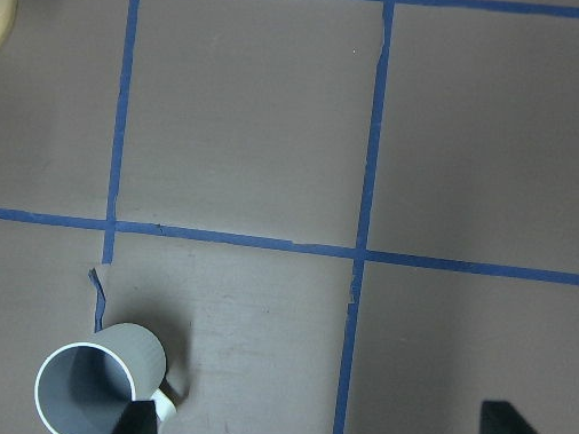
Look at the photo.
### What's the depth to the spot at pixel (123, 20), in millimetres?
506 millimetres or so.

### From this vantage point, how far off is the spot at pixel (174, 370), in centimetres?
Roughly 51.1 centimetres from the viewpoint.

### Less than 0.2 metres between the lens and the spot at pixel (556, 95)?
No

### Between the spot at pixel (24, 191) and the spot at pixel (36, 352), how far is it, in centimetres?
Somewhere around 16.0 centimetres.

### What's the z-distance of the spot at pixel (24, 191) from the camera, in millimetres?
Estimated at 515 millimetres.

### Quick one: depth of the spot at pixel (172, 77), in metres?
Somewhere near 0.505 metres.

